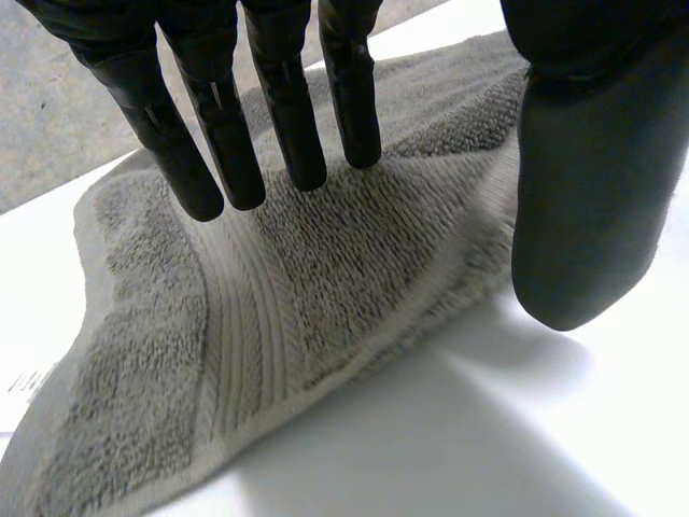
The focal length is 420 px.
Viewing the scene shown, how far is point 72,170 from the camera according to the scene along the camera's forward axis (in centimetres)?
60.6

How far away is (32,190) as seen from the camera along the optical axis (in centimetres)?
59.2

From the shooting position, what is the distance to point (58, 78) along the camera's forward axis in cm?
56.1

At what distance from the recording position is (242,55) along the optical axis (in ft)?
2.16

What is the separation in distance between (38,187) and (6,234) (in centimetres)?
12.3

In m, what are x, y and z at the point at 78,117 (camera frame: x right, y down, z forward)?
(-0.375, -0.202, 0.587)

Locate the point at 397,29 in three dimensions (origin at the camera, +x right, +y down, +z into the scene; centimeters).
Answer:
(9.1, -40.7, 73.5)

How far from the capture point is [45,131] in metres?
0.57

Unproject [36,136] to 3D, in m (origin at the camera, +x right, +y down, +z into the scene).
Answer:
(-0.423, -0.172, 0.572)

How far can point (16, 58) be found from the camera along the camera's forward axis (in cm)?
53.4

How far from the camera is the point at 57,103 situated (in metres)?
0.57

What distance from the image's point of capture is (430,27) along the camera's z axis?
685 mm

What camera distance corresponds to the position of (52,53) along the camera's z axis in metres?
0.55
